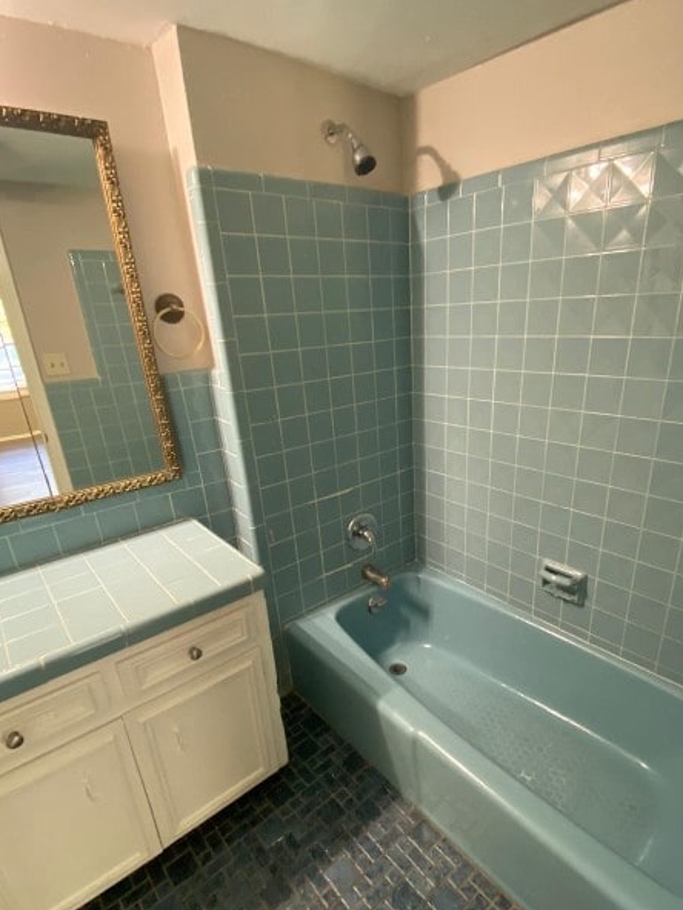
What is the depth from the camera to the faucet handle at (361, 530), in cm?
196.2
